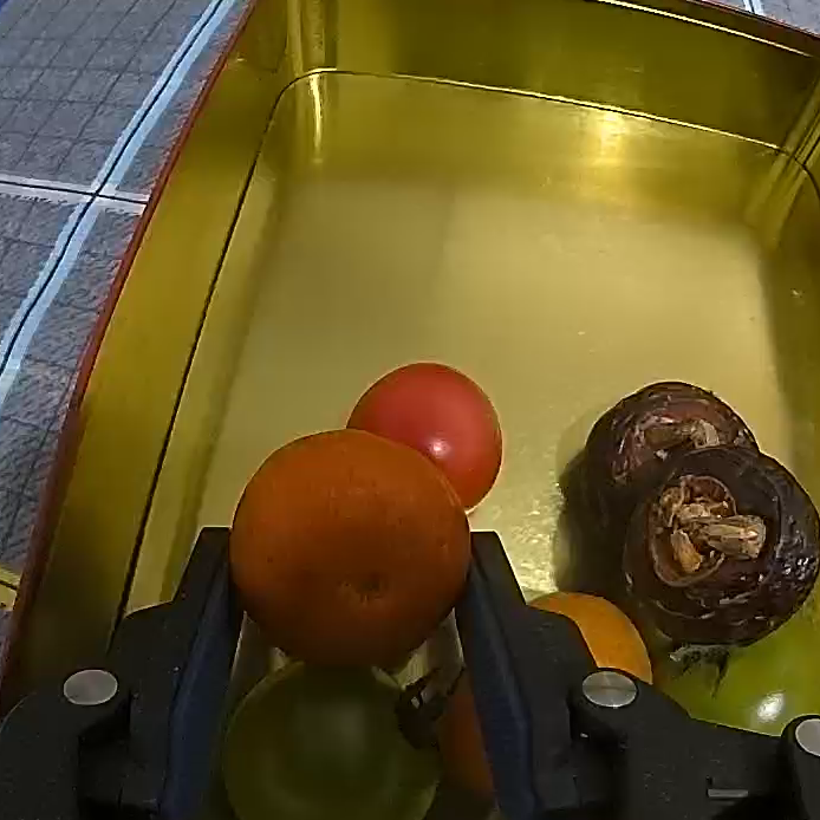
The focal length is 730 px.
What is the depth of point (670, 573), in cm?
10.6
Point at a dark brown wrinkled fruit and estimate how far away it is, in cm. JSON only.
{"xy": [726, 533], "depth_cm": 10.1}
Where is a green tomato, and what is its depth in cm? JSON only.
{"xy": [325, 779], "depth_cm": 9.9}
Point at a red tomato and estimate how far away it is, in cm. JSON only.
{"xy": [423, 405], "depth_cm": 13.3}
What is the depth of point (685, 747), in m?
0.063
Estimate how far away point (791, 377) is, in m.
0.164
